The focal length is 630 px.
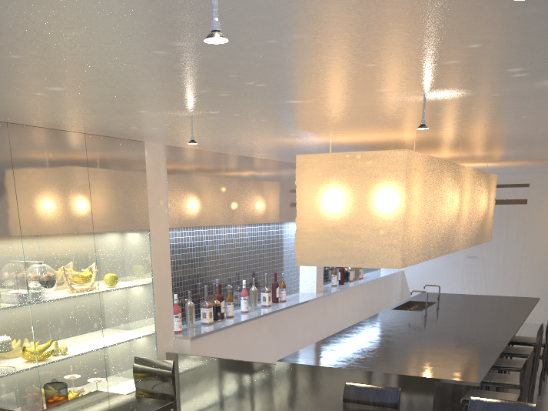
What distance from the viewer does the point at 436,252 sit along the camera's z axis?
301 cm

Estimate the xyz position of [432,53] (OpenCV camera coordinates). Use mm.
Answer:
(282, -251, 1299)

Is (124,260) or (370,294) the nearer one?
(124,260)

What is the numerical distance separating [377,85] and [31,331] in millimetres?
1338

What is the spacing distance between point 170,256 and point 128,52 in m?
1.71

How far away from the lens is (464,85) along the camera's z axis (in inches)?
63.5

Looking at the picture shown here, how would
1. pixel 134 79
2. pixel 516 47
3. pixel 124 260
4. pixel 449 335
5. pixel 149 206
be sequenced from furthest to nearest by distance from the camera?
pixel 449 335 > pixel 149 206 > pixel 124 260 > pixel 134 79 > pixel 516 47

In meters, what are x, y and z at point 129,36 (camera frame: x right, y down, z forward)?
(-0.23, -0.25, 1.15)

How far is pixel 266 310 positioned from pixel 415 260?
1.20 metres

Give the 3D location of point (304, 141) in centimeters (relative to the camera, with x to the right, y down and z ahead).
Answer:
(12, -24, 281)

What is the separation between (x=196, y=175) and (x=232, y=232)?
0.63 m

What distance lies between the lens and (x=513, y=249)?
570cm

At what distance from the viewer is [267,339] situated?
356 cm

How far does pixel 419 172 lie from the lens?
266cm

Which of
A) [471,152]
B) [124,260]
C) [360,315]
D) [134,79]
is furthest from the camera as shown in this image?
[360,315]

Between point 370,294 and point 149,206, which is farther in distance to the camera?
point 370,294

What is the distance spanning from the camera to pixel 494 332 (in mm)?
3186

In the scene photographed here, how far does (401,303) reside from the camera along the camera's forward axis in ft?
13.9

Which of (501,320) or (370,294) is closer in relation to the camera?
(501,320)

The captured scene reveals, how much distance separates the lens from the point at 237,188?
3439 mm

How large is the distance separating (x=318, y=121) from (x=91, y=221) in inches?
35.0

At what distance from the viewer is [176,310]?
2.96 metres

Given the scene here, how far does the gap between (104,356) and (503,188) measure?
4.28 m
